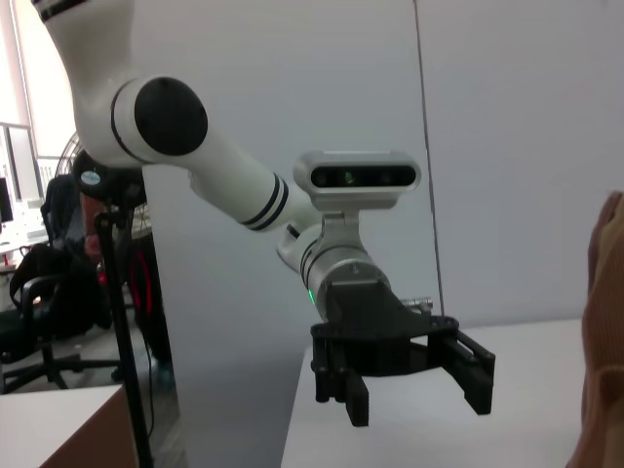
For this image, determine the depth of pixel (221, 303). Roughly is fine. 86 cm
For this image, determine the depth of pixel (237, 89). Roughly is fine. 79 cm
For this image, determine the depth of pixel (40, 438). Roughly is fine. 107 cm
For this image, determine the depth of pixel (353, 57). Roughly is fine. 78 cm
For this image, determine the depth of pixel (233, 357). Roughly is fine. 87 cm
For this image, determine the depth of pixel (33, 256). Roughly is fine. 285 cm
